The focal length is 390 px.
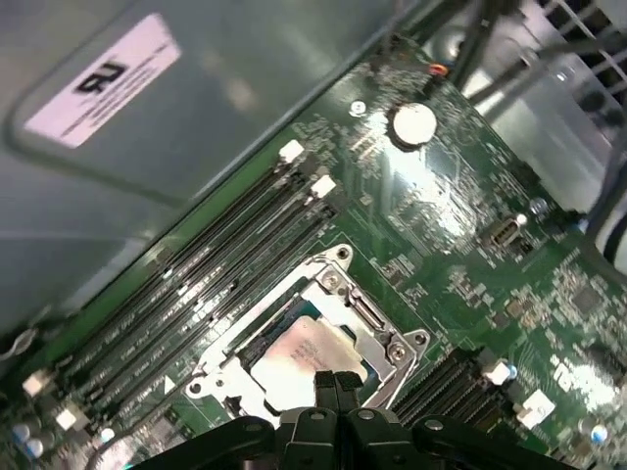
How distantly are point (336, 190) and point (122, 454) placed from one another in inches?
6.28

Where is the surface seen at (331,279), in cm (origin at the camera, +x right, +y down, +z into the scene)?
(0.9, 1.9, 18.0)

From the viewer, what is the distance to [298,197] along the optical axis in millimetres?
180

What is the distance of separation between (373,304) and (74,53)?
151 millimetres

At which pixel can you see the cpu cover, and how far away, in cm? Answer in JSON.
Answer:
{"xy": [384, 341], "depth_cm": 18.2}

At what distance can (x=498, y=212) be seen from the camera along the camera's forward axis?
19.0 centimetres

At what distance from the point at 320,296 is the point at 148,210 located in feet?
0.27

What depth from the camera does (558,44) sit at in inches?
7.84

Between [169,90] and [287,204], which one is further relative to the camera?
[287,204]

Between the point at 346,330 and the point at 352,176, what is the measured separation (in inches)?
2.85

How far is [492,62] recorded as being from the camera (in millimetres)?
206

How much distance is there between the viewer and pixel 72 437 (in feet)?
0.59

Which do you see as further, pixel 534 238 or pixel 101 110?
pixel 534 238

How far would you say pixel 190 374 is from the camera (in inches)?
7.16

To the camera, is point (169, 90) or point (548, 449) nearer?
point (169, 90)

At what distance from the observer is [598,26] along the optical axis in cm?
18.0

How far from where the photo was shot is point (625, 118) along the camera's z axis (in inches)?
8.00

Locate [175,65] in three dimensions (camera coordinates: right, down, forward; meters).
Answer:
(-0.029, -0.038, 0.084)
